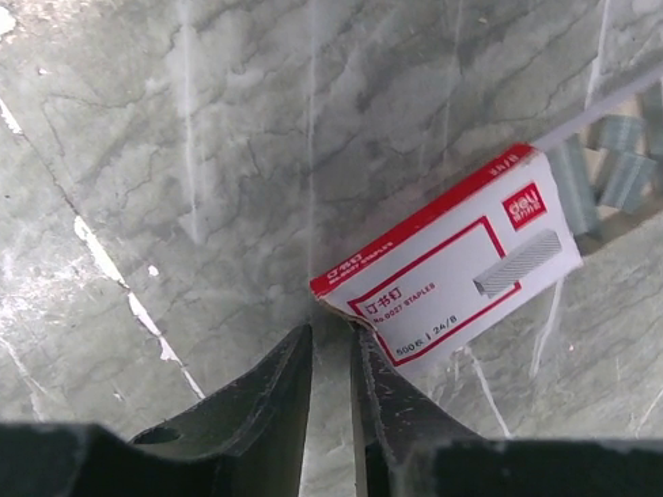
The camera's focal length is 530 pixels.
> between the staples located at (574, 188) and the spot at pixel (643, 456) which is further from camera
The staples located at (574, 188) lies farther out.
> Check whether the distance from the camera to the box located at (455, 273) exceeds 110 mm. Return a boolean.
True
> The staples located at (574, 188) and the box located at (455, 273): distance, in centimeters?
Just about 4.3 cm.
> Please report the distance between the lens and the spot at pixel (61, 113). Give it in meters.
0.118 m from the camera.
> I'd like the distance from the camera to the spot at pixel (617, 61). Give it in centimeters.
It's roughly 14.0 cm from the lens.
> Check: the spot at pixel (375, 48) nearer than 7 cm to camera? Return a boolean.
False
